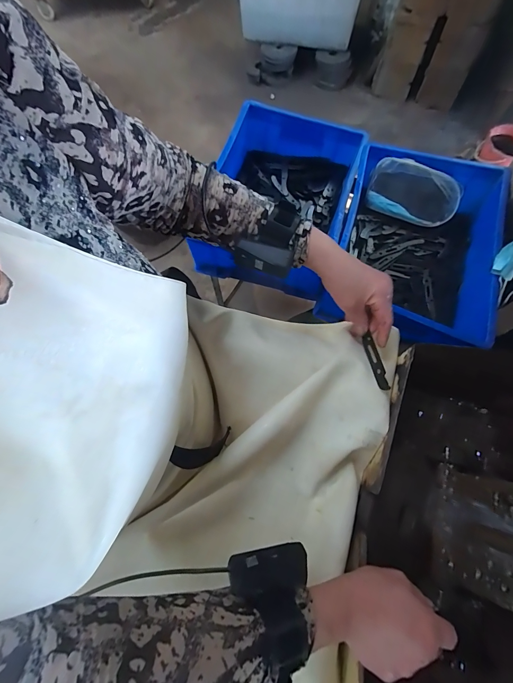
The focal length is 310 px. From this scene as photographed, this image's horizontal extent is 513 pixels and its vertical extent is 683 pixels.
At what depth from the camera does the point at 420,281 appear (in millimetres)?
677

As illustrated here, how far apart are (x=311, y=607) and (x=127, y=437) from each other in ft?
0.77

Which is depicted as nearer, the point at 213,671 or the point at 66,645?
the point at 66,645

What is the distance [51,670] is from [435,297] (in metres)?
0.77

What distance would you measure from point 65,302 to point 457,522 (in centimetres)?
58.1

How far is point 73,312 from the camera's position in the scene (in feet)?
0.61

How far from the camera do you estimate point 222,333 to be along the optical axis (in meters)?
0.43

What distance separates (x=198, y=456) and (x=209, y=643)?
0.463 feet

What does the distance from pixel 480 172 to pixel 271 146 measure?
48.5cm

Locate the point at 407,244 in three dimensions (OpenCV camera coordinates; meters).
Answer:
(0.345, -0.221, 0.698)

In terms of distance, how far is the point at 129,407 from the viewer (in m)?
0.21

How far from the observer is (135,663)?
21.3 cm

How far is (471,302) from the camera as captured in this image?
1.930 feet

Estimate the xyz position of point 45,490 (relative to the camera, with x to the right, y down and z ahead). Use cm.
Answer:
(-11.1, 7.9, 16.2)

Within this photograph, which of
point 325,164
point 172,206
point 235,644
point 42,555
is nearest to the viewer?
point 42,555

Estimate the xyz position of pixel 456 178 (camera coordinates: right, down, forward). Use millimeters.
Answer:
(434, -355, 665)

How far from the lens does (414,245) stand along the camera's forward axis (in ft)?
2.29

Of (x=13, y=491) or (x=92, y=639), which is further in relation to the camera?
(x=92, y=639)

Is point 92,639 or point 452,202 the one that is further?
point 452,202

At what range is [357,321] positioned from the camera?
0.41 metres

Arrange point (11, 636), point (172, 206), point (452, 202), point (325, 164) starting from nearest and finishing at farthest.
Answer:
1. point (11, 636)
2. point (172, 206)
3. point (452, 202)
4. point (325, 164)

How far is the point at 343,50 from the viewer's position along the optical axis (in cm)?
165.2
